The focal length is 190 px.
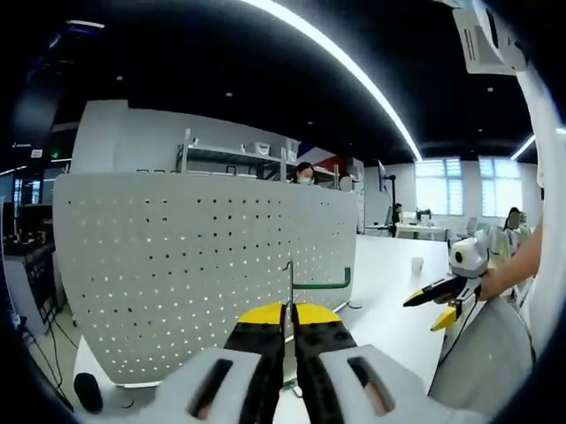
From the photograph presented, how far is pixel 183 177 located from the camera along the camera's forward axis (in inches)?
9.16

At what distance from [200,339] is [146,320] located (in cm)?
10.2

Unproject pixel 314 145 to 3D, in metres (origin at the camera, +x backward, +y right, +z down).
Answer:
(-4.307, 0.706, -1.716)

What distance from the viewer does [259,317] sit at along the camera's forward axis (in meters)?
0.09

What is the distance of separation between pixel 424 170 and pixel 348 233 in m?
5.96

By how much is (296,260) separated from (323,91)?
9.155 ft

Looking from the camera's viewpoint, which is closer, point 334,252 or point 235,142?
point 334,252

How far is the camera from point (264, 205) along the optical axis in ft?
1.08

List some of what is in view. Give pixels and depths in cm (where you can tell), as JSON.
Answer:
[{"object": "green hook", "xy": [317, 284]}, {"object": "pegboard", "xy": [203, 256], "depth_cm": 25.8}]

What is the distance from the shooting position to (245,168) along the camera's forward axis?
3088 mm

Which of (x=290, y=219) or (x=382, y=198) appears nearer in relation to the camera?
(x=290, y=219)

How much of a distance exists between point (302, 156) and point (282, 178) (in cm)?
158.9

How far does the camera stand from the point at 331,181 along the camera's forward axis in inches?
159.77

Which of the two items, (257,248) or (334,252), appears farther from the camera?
(334,252)

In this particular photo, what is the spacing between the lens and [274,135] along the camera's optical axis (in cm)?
350.1

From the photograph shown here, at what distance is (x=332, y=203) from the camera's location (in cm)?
46.8

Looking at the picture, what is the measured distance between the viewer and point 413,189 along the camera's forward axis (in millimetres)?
4800

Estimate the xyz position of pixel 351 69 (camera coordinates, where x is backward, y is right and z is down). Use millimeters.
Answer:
(-1473, 717, -1589)
